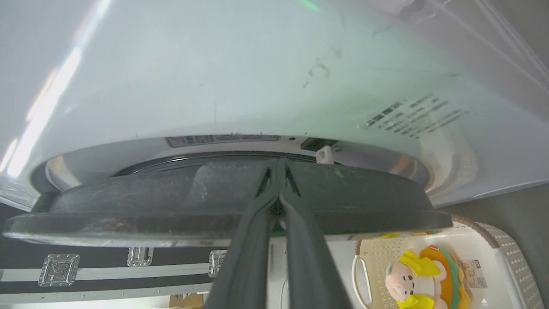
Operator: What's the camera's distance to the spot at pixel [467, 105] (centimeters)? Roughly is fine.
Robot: Around 9 centimeters.
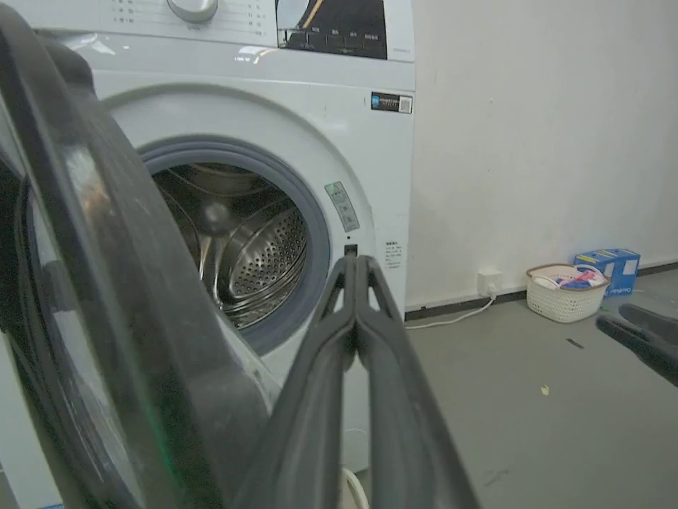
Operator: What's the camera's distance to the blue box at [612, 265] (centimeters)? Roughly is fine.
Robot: Around 139 centimeters.
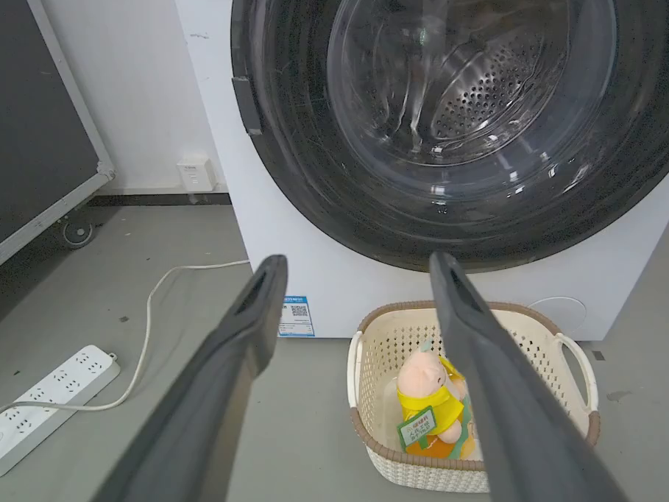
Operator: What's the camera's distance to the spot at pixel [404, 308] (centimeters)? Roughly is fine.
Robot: Around 57 centimeters.
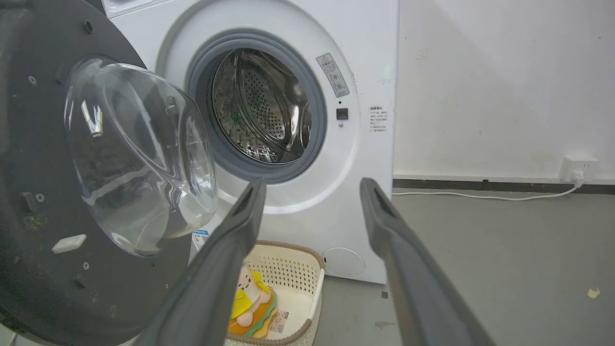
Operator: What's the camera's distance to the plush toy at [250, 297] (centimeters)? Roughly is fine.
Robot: Around 54 centimeters.
